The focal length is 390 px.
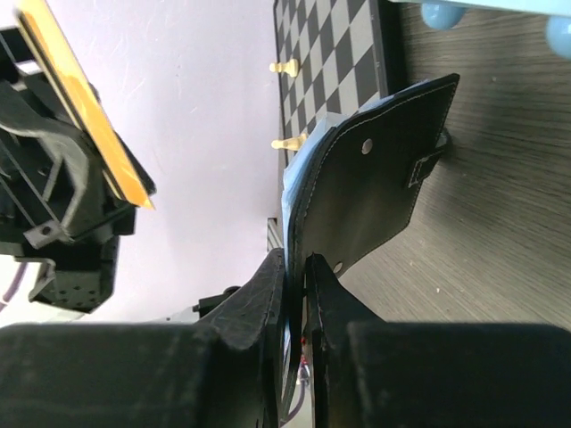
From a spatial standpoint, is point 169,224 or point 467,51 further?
point 169,224

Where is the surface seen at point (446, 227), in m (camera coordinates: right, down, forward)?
(0.099, 0.009, 0.232)

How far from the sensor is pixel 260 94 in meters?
0.728

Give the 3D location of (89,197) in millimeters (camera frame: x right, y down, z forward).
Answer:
(-105, -9, 212)

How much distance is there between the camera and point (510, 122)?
0.179 meters

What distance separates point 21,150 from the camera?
0.766 feet

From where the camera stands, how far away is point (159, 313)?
0.855 m

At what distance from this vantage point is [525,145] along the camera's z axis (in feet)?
0.562

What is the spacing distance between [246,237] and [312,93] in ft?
1.550

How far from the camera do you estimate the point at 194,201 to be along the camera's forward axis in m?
0.780

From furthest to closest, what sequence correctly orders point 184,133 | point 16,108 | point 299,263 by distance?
point 184,133 > point 16,108 > point 299,263

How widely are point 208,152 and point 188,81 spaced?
131mm

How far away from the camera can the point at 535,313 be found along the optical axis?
170 millimetres

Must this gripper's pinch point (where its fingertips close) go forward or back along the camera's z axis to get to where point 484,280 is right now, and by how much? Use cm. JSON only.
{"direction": "forward", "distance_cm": 5.4}

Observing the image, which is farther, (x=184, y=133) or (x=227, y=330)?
(x=184, y=133)

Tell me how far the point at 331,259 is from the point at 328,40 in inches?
10.35

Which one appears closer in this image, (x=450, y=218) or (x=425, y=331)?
(x=425, y=331)

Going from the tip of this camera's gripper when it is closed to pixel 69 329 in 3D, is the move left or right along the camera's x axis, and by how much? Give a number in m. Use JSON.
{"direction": "left", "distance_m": 0.024}

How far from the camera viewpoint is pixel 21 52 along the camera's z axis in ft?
0.879

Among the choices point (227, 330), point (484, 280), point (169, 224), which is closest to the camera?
point (227, 330)

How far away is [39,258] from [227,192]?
1.561 feet

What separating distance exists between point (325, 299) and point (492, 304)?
0.481 feet

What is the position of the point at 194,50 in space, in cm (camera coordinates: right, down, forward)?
(-15.7, -28.5, 67.8)

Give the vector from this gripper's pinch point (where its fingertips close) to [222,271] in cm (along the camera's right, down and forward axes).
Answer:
(-14.1, 10.8, 70.2)

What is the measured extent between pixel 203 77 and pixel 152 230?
0.314 meters

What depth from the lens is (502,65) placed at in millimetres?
181

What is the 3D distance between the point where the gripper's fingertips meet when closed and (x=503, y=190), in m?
0.114
